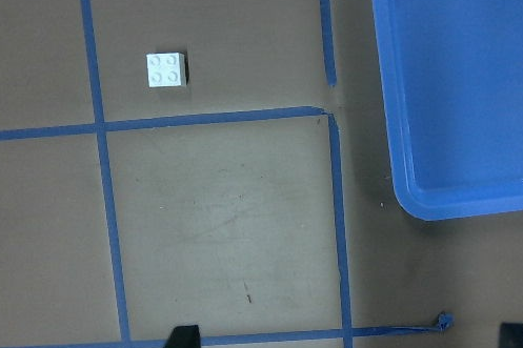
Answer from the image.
Prompt: If you swept your gaze across the photo from one side edge to the other, which edge, left or right, should you start from to reach the block @ (x=165, y=67) as early as possible?
A) right
B) left
Response: B)

Prompt: If I widen the canvas only on the side where the block @ (x=165, y=67) lies relative to the gripper, do I extend the left or right edge?
A) right
B) left
Response: B)

